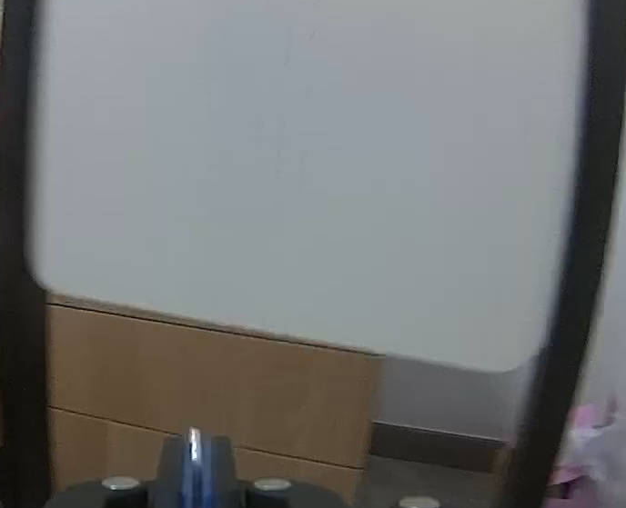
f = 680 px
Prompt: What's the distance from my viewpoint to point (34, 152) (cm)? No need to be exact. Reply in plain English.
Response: From the viewpoint of this photo, point (34, 152) is 37 cm away.

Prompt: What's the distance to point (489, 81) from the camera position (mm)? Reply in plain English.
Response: From the lens, point (489, 81) is about 315 mm away.

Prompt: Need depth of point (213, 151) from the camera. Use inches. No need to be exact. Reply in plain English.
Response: Seen from the camera, point (213, 151) lies at a depth of 14 in.

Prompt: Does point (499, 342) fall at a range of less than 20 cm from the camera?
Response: no

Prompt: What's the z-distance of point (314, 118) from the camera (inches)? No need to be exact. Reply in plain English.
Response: Relative to the camera, point (314, 118) sits at a depth of 13 in.

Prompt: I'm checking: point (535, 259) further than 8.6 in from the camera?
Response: yes

